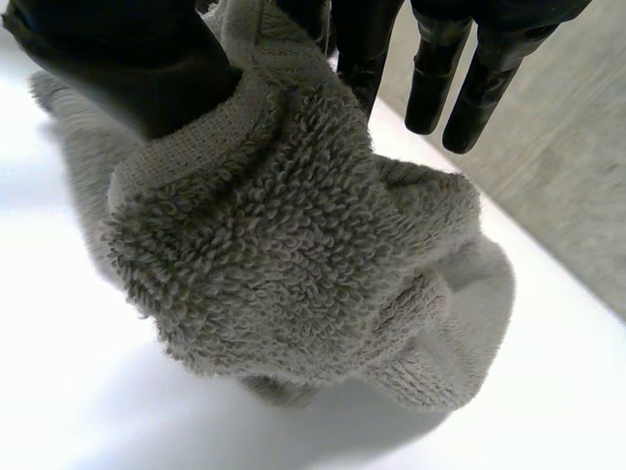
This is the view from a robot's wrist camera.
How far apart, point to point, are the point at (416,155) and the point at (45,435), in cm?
The distance of the point at (416,155) from the point at (45,435) is about 60.8 cm.
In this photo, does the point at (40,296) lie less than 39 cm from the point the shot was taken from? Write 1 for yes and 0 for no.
1
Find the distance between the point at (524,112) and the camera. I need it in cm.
The point at (524,112) appears at a camera distance of 64.2 cm.
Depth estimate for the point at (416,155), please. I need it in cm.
The distance from the camera to the point at (416,155) is 66.4 cm.
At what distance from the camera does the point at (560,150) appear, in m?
The z-distance from the camera to the point at (560,150) is 0.608 m.
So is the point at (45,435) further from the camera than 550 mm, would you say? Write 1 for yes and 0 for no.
0
